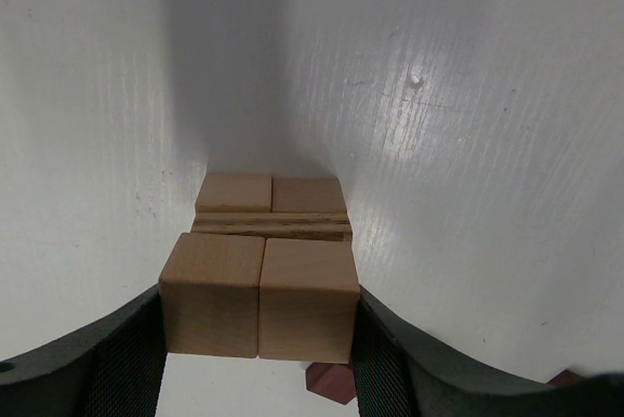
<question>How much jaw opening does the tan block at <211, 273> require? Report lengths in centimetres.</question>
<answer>Maybe 3.0 cm.</answer>
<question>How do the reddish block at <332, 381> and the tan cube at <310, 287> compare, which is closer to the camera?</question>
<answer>The tan cube is closest.</answer>
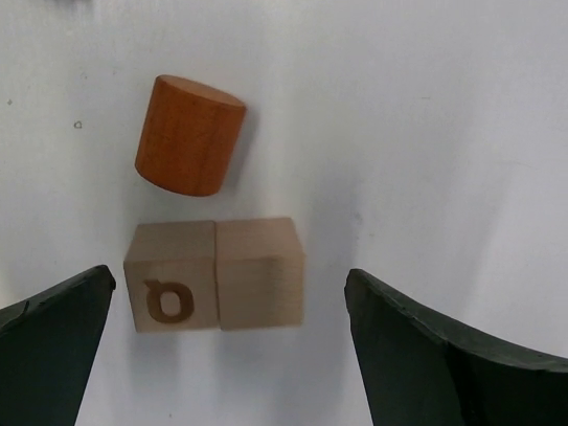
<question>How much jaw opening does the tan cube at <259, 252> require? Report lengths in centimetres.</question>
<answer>Maybe 2.8 cm.</answer>
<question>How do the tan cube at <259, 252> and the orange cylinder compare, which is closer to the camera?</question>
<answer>The orange cylinder is closest.</answer>
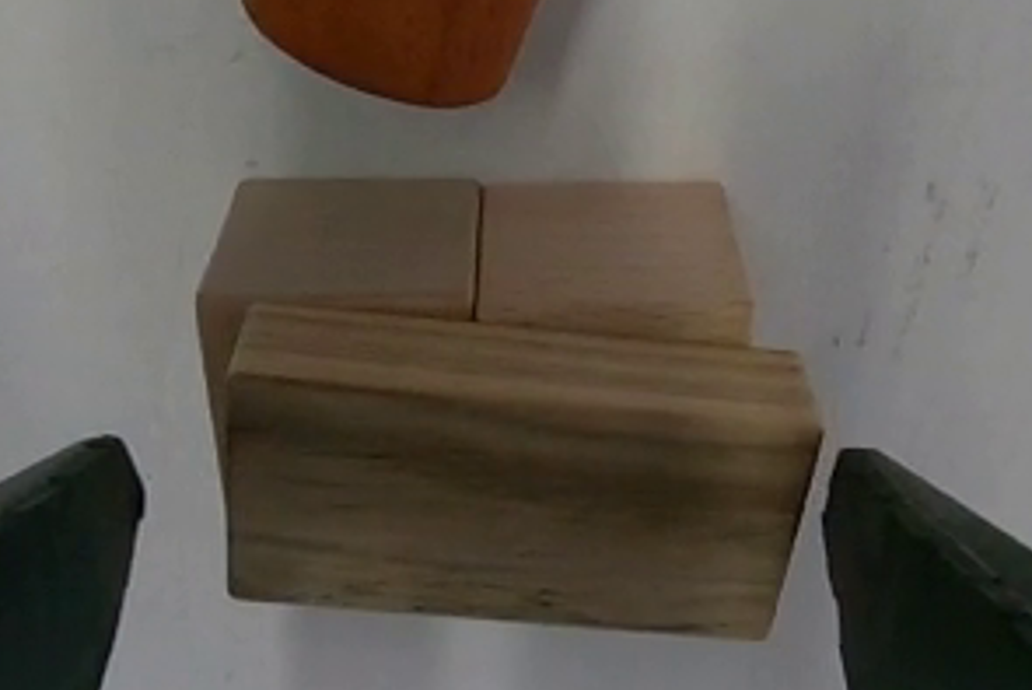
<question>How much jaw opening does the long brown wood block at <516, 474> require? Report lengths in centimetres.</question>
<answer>Maybe 3.1 cm.</answer>
